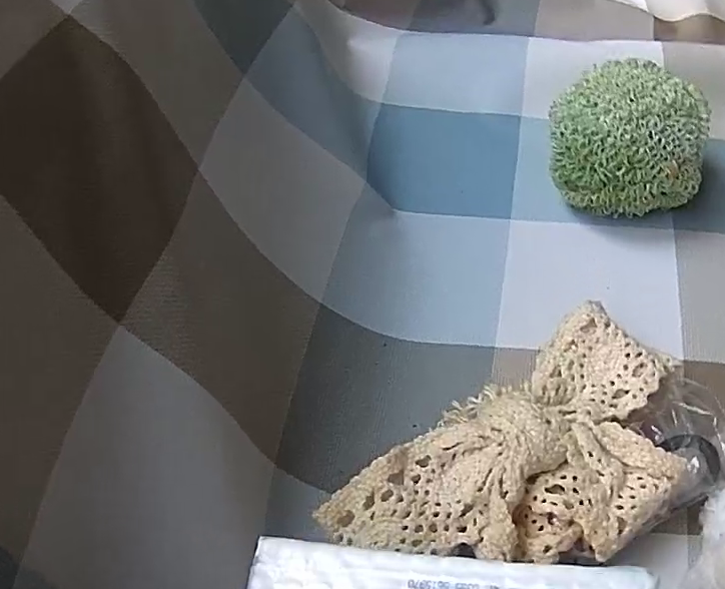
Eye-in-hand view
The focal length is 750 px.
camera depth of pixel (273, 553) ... 0.119 metres
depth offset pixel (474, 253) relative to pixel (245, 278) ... 0.050 metres
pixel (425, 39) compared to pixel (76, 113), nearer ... pixel (76, 113)
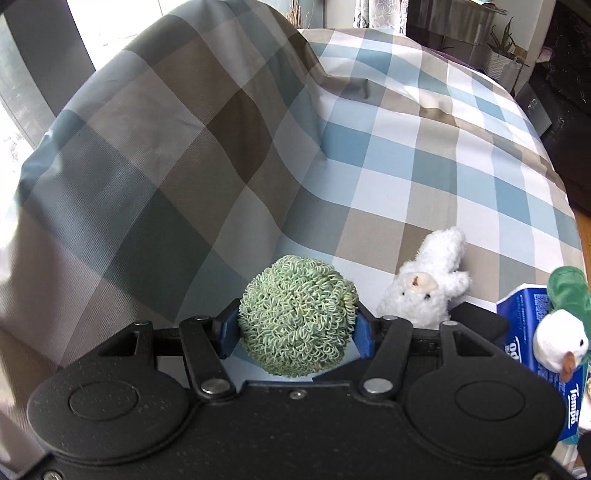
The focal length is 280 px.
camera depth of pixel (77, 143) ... 0.104 metres
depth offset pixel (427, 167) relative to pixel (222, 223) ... 0.113 metres
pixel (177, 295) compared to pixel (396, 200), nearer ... pixel (177, 295)
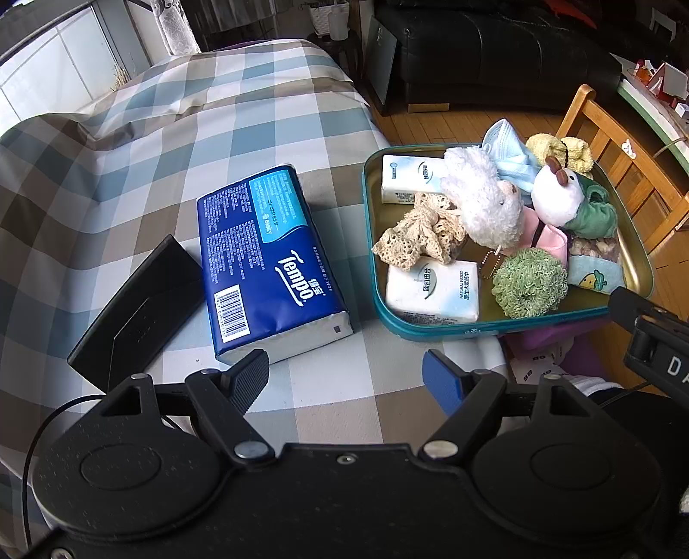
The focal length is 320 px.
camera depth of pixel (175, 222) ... 0.325 metres
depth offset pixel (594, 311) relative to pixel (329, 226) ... -0.091 metres
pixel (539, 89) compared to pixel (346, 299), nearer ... pixel (346, 299)
